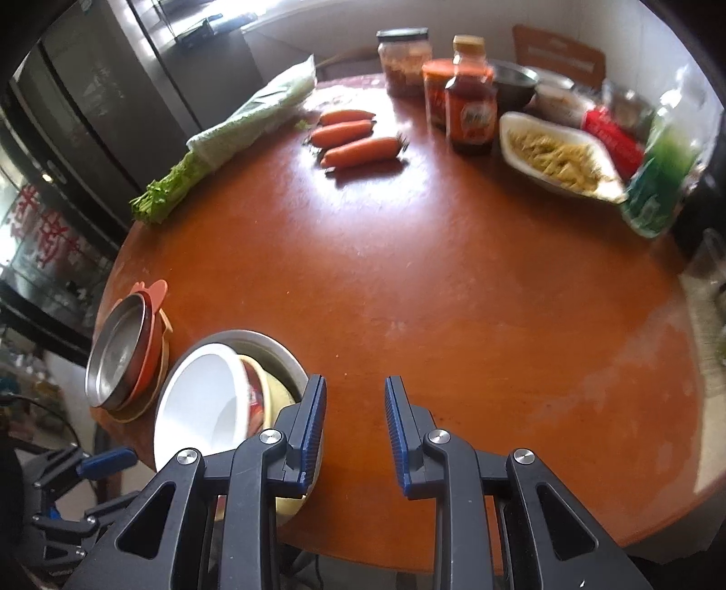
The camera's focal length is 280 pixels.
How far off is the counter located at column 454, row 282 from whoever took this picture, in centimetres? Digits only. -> 22.2
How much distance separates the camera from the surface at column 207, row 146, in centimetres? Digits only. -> 34.3
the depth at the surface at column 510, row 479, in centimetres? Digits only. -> 6.1
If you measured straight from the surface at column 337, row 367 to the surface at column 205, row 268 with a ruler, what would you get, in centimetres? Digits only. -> 20.8
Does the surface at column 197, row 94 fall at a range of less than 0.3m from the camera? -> No.
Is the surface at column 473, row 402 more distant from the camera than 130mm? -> Yes.
